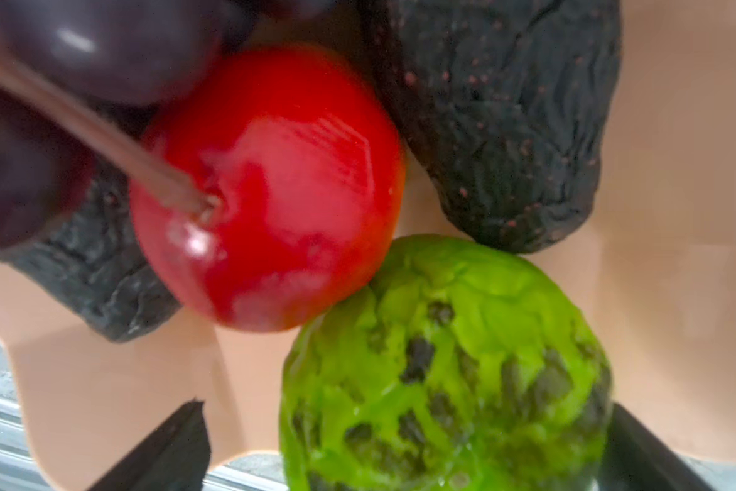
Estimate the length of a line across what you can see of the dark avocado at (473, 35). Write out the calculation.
Actual size ≈ 4.8 cm
Edges: (366, 46), (620, 20)
Apparent size = √((620 − 366)² + (46 − 20)²) = 255 px
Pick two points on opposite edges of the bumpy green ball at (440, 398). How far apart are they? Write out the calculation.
Actual size ≈ 6.2 cm
Edges: (282, 398), (609, 398)
Apparent size = 609 − 282 = 327 px
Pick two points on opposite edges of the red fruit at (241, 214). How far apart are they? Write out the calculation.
Actual size ≈ 4.4 cm
Edges: (162, 280), (378, 102)
Apparent size = √((378 − 162)² + (280 − 102)²) = 280 px
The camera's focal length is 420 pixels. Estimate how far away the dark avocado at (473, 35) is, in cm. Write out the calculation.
Depth = focal length × actual size / apparent size = 420 × 4.8 / 255 = 7.9 cm
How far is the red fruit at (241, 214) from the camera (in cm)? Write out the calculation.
Depth = focal length × actual size / apparent size = 420 × 4.4 / 280 = 6.6 cm
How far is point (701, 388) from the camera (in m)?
0.108
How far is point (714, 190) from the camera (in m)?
0.108
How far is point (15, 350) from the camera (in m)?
0.115
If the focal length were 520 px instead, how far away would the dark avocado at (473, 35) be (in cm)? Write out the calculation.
Depth = focal length × actual size / apparent size = 520 × 4.8 / 255 = 9.8 cm
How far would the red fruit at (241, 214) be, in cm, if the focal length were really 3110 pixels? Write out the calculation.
Depth = focal length × actual size / apparent size = 3110 × 4.4 / 280 = 48.9 cm
